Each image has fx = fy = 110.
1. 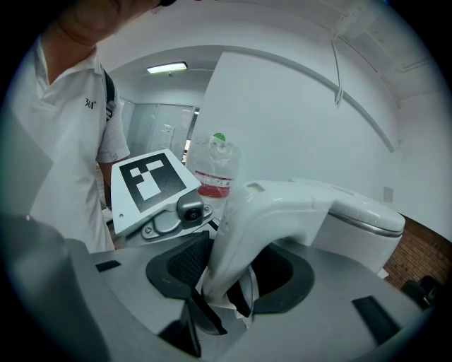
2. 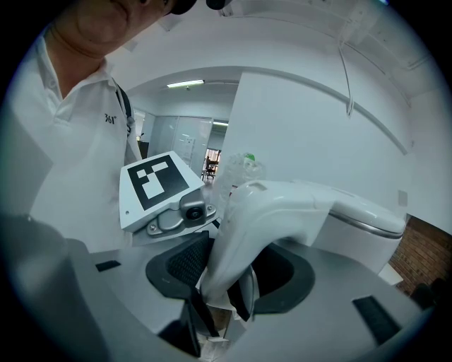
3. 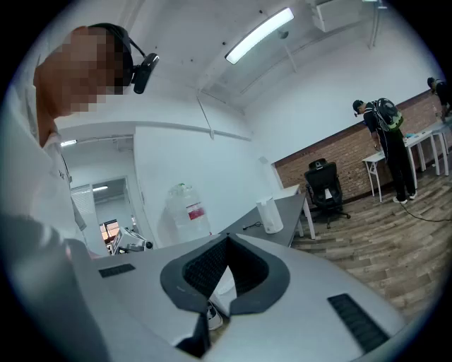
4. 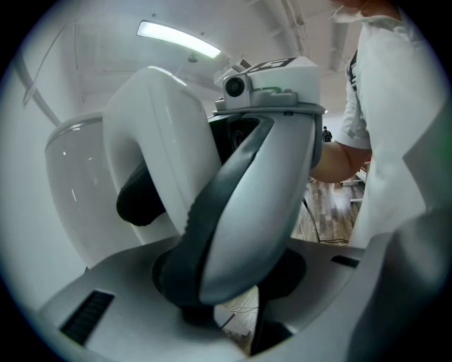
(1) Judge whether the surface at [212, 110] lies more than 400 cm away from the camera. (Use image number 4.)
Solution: No.
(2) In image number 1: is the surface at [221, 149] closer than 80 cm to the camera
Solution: Yes.
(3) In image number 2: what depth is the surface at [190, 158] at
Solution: 331.3 cm.
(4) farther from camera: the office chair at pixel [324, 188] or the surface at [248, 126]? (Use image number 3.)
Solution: The surface at [248, 126], by depth.
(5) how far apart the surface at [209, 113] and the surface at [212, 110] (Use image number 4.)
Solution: I get 17.6 cm.
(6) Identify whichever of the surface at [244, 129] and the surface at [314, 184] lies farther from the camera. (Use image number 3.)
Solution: The more distant is the surface at [244, 129].
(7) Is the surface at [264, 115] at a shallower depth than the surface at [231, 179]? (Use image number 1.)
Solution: No.
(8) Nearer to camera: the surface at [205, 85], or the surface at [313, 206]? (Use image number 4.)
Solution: The surface at [313, 206] is the nearer one.
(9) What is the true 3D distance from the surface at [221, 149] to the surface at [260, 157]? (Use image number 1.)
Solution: ~34.3 cm
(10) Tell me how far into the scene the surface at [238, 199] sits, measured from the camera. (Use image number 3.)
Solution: Looks like 148.3 cm.
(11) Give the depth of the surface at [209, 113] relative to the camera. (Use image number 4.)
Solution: It's roughly 293.0 cm from the lens.
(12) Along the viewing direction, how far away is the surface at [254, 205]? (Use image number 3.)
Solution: Maybe 167.5 cm.
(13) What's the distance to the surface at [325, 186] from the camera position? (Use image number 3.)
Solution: 132.9 cm, roughly.
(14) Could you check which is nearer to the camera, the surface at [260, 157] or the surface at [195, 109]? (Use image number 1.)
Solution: The surface at [260, 157] sits closer.
